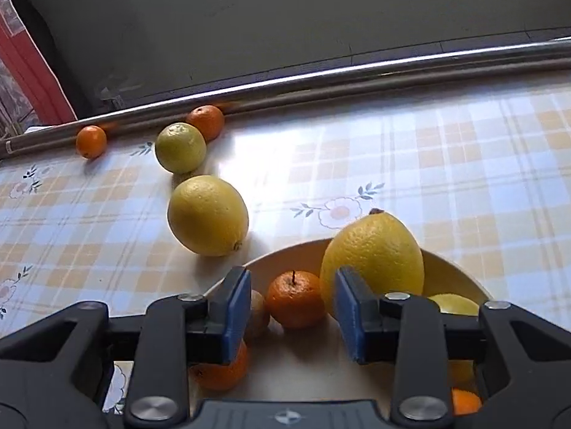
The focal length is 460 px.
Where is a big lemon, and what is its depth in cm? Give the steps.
Position in the image: (370, 249)
Edge pixels: (320, 264), (421, 249)
Apparent size = sqrt((421 - 320)**2 + (264 - 249)**2) = 102 px
Physical size ~ 5.3 cm
Distance from the camera = focal length * physical size / apparent size = 460 * 5.3 / 102 = 23.9 cm
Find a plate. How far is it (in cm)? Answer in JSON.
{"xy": [450, 271], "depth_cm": 23.5}
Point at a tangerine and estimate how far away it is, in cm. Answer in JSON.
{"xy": [296, 299], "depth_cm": 24.9}
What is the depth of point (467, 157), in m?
0.331
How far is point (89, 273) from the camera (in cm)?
35.7
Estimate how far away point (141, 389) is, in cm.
6.2
